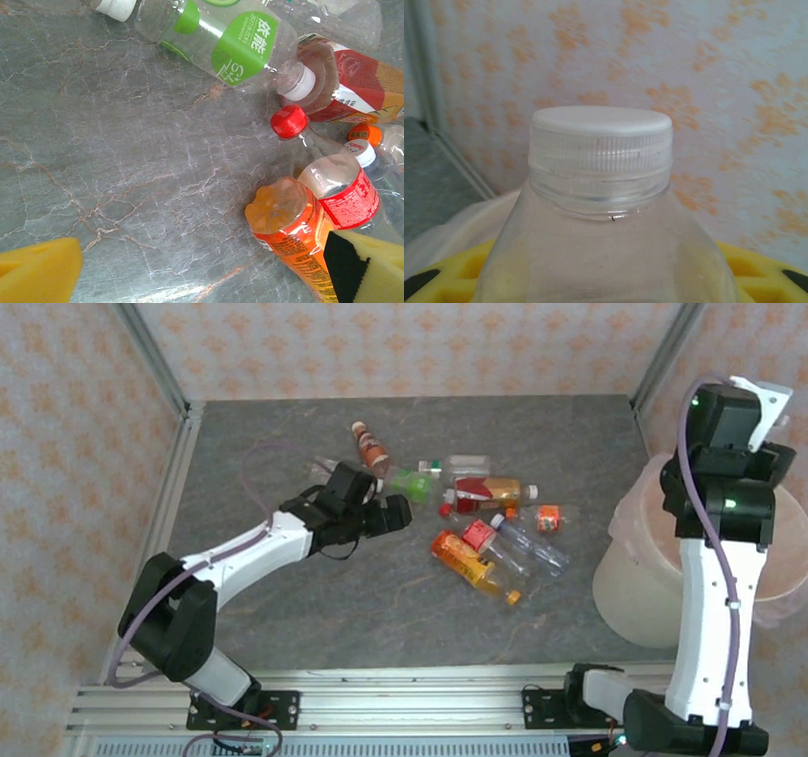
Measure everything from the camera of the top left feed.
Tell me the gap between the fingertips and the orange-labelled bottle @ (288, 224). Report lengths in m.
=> 0.117
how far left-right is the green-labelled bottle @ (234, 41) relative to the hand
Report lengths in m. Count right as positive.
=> +0.021
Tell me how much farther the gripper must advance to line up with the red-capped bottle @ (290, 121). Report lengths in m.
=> 0.134
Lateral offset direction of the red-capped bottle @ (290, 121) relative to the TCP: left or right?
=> right
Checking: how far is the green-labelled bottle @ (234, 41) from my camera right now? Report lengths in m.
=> 0.174
